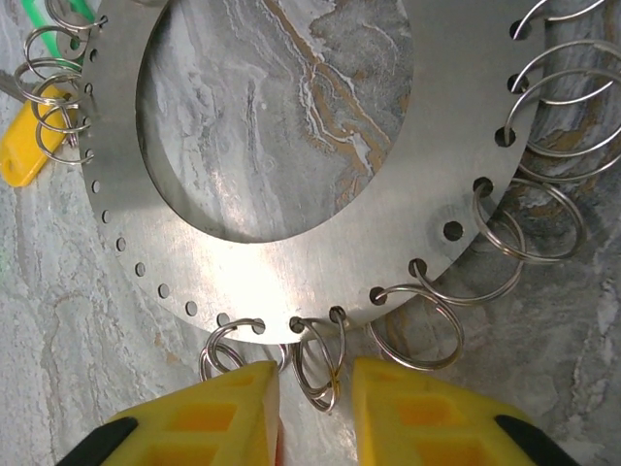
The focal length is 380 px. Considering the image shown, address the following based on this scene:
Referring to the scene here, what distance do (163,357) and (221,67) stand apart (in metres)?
0.096

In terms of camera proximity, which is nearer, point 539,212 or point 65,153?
point 539,212

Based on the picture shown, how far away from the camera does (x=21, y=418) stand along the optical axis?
0.515 ft

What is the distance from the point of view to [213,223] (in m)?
0.117

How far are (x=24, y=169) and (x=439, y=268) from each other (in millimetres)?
157

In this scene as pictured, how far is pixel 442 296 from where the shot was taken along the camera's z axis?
0.090m

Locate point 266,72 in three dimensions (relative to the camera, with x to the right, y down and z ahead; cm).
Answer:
(-1.3, -4.6, 10.9)

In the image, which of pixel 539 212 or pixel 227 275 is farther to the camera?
pixel 227 275

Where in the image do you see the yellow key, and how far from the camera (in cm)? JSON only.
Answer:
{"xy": [24, 150], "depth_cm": 14.5}

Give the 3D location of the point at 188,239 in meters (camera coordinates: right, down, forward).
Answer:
(-0.036, 0.002, 0.112)

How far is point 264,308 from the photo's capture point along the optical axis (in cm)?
10.3

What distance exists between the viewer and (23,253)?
0.153m

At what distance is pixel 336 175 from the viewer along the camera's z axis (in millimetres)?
102

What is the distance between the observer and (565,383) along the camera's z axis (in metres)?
0.084

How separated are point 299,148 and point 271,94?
0.018 meters

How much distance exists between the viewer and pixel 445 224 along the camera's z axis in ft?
0.301

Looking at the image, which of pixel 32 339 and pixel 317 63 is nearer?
pixel 317 63

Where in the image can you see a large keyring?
[320, 282]

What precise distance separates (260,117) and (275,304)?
0.053m
